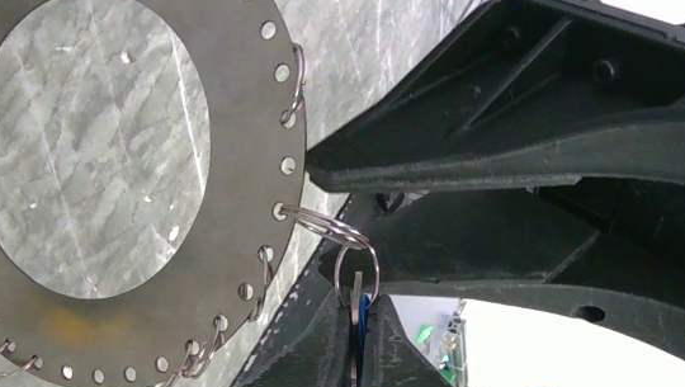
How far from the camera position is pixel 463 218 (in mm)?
169

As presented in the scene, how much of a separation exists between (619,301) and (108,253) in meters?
0.23

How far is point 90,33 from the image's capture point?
0.783 feet

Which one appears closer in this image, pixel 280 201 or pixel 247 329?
pixel 280 201

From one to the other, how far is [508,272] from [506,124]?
4.3 centimetres

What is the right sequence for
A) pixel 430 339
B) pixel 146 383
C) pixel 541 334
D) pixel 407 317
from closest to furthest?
pixel 146 383 < pixel 407 317 < pixel 430 339 < pixel 541 334

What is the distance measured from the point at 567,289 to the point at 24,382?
23.0 cm

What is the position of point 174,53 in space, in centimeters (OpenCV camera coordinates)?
(-8.1, -6.7, 27.9)

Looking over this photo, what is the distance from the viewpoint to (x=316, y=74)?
393mm

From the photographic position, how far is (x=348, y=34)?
1.374 ft

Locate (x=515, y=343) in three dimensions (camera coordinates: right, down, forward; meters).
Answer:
(0.690, 0.595, 2.092)

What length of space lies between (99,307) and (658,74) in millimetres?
169

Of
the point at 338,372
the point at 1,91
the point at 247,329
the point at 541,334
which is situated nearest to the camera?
the point at 338,372

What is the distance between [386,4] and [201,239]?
1.183ft

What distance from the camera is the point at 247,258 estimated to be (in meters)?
0.15

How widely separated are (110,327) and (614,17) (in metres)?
0.17

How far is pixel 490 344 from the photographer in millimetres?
2094

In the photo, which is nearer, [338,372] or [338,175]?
[338,372]

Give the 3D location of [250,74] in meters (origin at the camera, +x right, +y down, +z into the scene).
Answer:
(-0.023, -0.030, 0.145)

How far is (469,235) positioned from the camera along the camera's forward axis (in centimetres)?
16.4

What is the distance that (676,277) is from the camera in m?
0.15

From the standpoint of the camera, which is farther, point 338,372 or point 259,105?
point 259,105

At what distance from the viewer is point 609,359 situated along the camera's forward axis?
1.91 metres
